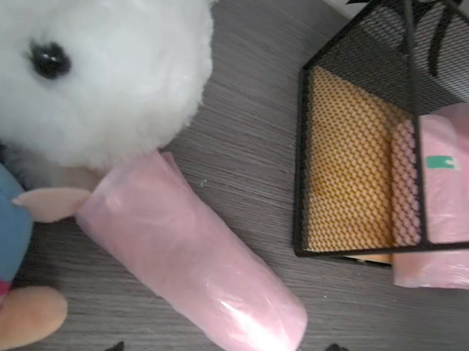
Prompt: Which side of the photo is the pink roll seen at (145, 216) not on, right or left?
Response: Right

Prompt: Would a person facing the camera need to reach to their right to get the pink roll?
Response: Yes

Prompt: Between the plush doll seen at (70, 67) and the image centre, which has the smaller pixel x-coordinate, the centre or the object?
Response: The object

